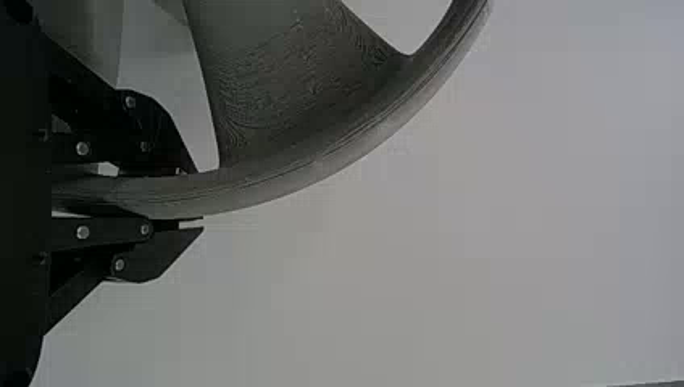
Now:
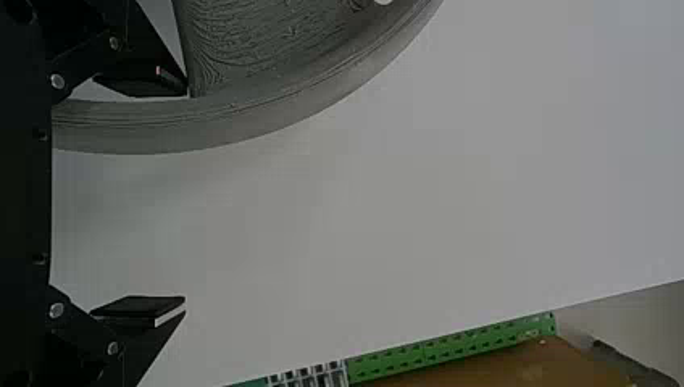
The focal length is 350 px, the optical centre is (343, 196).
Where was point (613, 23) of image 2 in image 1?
[562, 150]
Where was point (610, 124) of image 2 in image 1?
[552, 238]
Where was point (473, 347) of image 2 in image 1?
out of view
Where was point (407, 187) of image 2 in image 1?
[361, 269]
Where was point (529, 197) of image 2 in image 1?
[472, 293]
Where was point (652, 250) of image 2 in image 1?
[582, 359]
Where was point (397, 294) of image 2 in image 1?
[338, 366]
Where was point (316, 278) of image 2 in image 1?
[266, 340]
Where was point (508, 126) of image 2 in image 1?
[460, 227]
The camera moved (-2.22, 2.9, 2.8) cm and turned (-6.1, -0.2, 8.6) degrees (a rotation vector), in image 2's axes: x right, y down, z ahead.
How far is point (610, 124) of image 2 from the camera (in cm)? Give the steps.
Match in image 1: (552, 238)
Lens distortion: small
With the camera's turn undone = (552, 238) rotated by (6.1, 0.2, -8.6) degrees = (554, 169)
Shift in x = 554 - 610 = -56 px
Pixels from centre = 554 - 343 = 211 px
Depth = (focal length × move right - pixels from centre × move ahead) / shift = (350 × (-2.22) - 211 × 2.8) / (-56) = (-777 - 590.8) / (-56) = -1367.8 / (-56) = 24.4 cm
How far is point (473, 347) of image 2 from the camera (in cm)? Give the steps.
Match in image 1: out of view, so can't triangulate
Estimated depth ≈ 117.4 cm
